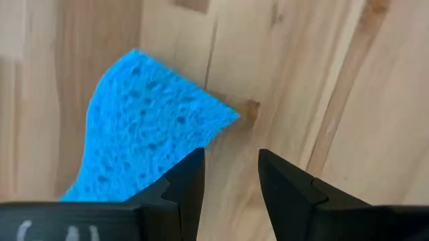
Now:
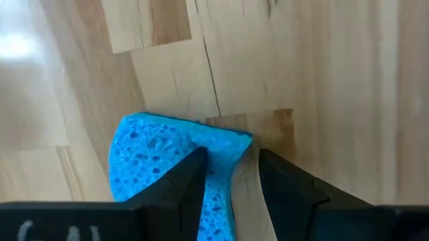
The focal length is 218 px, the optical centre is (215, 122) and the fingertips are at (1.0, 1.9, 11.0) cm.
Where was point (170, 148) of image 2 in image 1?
[166, 96]
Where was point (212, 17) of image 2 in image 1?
[230, 7]
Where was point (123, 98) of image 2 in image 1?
[117, 38]
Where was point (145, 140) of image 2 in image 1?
[146, 79]
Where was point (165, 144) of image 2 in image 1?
[164, 90]
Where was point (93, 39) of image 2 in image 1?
out of view
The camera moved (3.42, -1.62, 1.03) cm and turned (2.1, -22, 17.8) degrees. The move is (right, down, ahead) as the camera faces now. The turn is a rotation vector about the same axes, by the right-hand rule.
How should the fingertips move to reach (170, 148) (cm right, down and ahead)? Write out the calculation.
In image 1: (166, 96)
Lens distortion: small
With the camera's turn undone = (166, 96) rotated by (-2.1, 22, -17.8) degrees = (245, 107)
Parallax in x = 245 - 170 = 75 px
Pixels from centre = 245 - 215 = 30 px
Depth = (focal length × move right - pixels from centre × move ahead) / parallax = (218 × 3.42 - 30 × 1.03) / 75 = (745.56 - 30.9) / 75 = 714.66 / 75 = 9.5 cm
Right of the camera = (x - centre x) × depth / focal length = (170 - 215) × 9.5 / 218 = -2.0 cm
Down from the camera = (y - centre y) × depth / focal length = (148 - 122) × 9.5 / 218 = 1.1 cm
From the fingertips = (right, down, depth) - fingertips = (-2.0, 1.1, 9.5) - (1.0, 1.9, 11.0) = (-3.0, -0.8, -1.5) cm
If I closed now, would that point be between the fingertips? maybe
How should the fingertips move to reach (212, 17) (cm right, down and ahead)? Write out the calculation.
In image 1: (230, 7)
Lens distortion: small
With the camera's turn undone = (230, 7) rotated by (-2.1, 22, -17.8) degrees = (279, -3)
Parallax in x = 279 - 212 = 67 px
Pixels from centre = 279 - 215 = 64 px
Depth = (focal length × move right - pixels from centre × move ahead) / parallax = (218 × 3.42 - 64 × 1.03) / 67 = (745.56 - 65.92) / 67 = 679.64 / 67 = 10.1 cm
Right of the camera = (x - centre x) × depth / focal length = (212 - 215) × 10.1 / 218 = -0.1 cm
Down from the camera = (y - centre y) × depth / focal length = (17 - 122) × 10.1 / 218 = -4.9 cm
From the fingertips = (right, down, depth) - fingertips = (-0.1, -4.9, 10.1) - (1.0, 1.9, 11.0) = (-1.1, -6.8, -0.9) cm
If I closed now, would that point be between the fingertips? no
